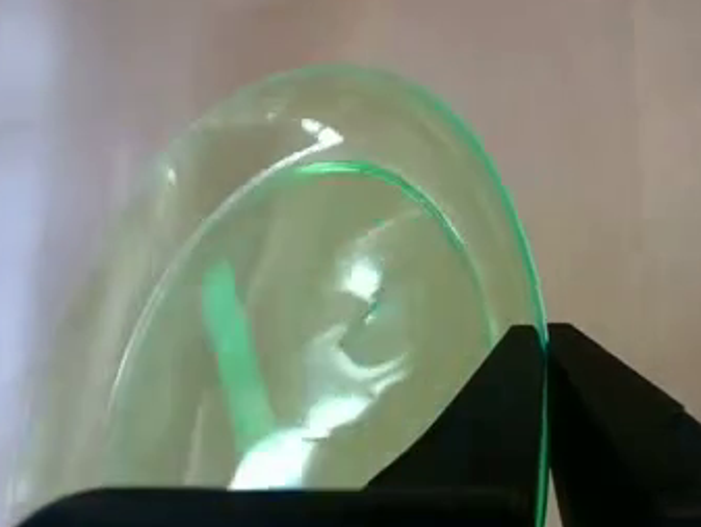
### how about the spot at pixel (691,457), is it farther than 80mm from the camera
No.

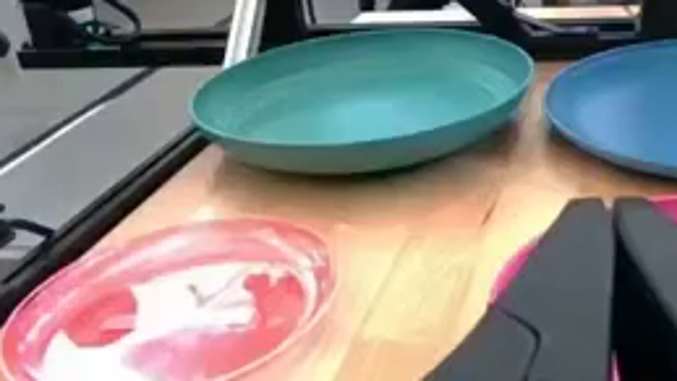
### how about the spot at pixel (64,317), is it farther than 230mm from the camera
Yes.

